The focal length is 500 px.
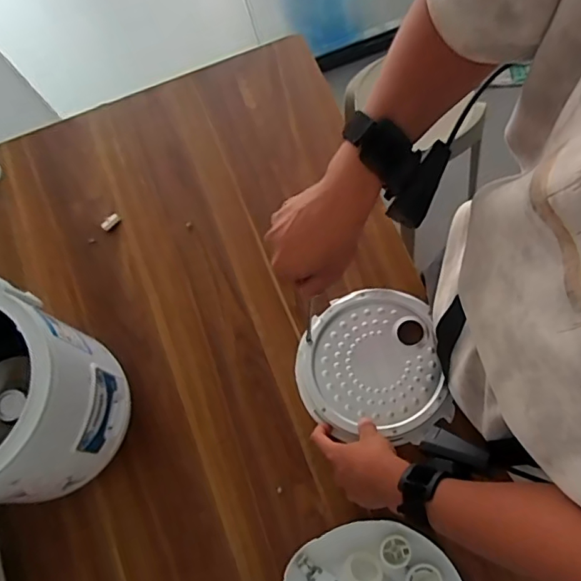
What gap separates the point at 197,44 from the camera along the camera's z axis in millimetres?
1662

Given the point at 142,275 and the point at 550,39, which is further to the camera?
the point at 142,275

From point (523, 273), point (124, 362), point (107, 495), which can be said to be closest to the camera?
point (523, 273)

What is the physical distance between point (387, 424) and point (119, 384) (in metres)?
0.318

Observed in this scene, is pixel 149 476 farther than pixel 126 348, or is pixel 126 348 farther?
pixel 126 348

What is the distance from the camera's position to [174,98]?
0.833 m

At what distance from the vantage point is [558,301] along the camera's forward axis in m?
0.287

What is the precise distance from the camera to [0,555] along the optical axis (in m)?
0.604

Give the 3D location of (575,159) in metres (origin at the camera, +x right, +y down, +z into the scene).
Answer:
(0.152, -0.069, 0.259)

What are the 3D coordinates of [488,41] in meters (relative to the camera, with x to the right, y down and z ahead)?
(0.138, -0.166, 0.356)

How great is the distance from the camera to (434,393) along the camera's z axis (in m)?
0.569

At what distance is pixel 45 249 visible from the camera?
786 millimetres

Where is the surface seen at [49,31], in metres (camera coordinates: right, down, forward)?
(-0.588, -0.629, 1.524)

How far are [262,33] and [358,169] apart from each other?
143.0 cm

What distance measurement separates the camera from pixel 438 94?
1.303 feet

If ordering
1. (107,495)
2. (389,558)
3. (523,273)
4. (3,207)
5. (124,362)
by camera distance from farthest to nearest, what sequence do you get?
1. (3,207)
2. (124,362)
3. (107,495)
4. (389,558)
5. (523,273)

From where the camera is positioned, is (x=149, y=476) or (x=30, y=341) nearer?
(x=30, y=341)

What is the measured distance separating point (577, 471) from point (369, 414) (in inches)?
12.29

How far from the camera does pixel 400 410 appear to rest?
22.61 inches

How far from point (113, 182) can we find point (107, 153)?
0.183 ft

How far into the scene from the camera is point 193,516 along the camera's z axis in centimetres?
59.2

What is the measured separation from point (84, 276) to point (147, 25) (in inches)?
42.73

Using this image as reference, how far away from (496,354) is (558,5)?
21.9 centimetres
